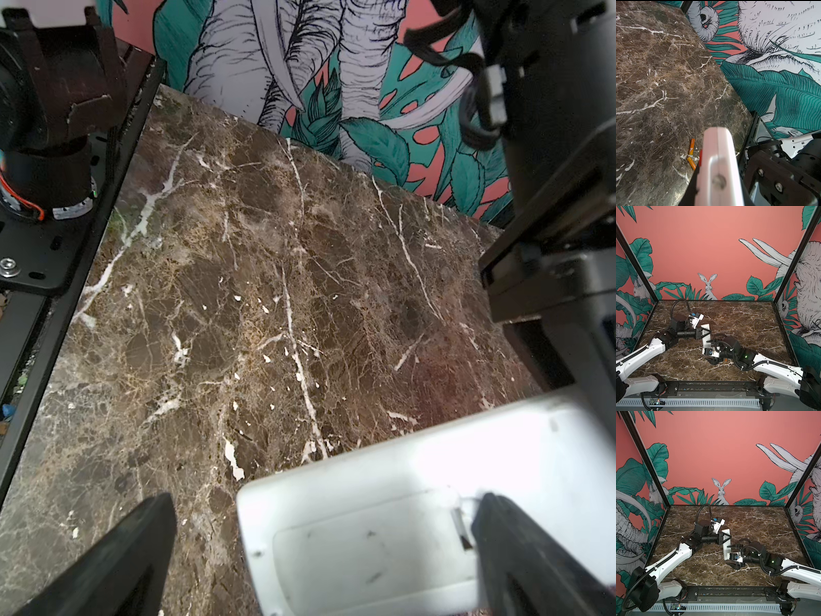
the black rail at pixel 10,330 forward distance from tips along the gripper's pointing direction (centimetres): 17
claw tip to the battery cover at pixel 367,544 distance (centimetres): 2
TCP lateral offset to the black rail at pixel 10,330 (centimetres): 23 to the left
